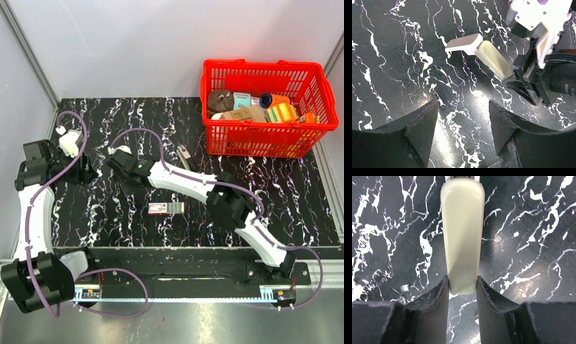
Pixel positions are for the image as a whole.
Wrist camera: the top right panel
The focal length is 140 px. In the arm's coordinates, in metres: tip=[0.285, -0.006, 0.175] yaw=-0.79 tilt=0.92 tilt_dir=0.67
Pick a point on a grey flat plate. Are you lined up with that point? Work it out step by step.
Grey flat plate: at (463, 44)
Where the gripper would land if it went straight down: (452, 97)
Gap right in the picture ≈ 0.012 m
Gap up in the picture ≈ 0.096 m
Picture right, in the arm's axes = (cos(yaw), sin(yaw)) = (cos(-0.79), sin(-0.79)) = (0.704, -0.710)
Picture up, in the arm's axes = (-sin(yaw), cos(yaw)) = (0.710, 0.704)
Move = gap right · picture right + gap up · picture up = 0.012 · (0.704, -0.710) + 0.096 · (0.710, 0.704) = (0.077, 0.059) m
Goal = tip + move = (0.285, -0.006) + (0.077, 0.059) = (0.362, 0.053) m
Distance to move = √(0.077² + 0.059²) = 0.097 m
Lined up (within 0.02 m)? 0.097 ≥ 0.02, so no
